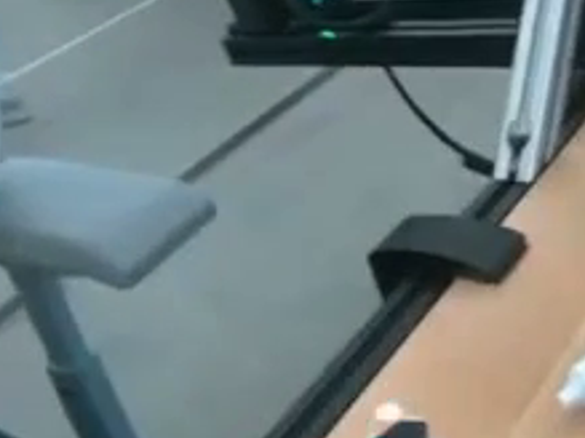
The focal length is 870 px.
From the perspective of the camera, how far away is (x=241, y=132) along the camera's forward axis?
8.081 feet

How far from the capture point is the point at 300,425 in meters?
0.285

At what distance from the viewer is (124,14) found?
3692 millimetres

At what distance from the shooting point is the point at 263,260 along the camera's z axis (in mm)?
1868

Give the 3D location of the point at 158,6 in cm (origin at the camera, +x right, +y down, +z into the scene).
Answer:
(-51.6, -85.9, 383.8)

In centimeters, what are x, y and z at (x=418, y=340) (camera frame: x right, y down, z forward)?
(4.4, 4.3, 30.2)

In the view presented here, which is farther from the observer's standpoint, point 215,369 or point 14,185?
point 215,369

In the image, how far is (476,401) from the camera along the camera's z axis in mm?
265

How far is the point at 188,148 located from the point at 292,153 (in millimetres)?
333

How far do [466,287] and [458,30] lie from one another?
0.730ft

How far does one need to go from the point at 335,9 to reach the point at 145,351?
1.260 metres

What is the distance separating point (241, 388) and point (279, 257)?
1.311ft

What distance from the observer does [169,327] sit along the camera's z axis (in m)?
1.774

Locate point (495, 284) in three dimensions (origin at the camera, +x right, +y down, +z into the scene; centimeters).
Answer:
(7.5, 2.4, 31.3)

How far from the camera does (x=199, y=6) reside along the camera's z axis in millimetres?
3658

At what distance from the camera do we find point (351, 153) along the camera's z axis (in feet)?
7.117

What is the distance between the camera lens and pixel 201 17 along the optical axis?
139.57 inches

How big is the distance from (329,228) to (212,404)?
1.738 ft

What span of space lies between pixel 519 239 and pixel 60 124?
278.1 centimetres
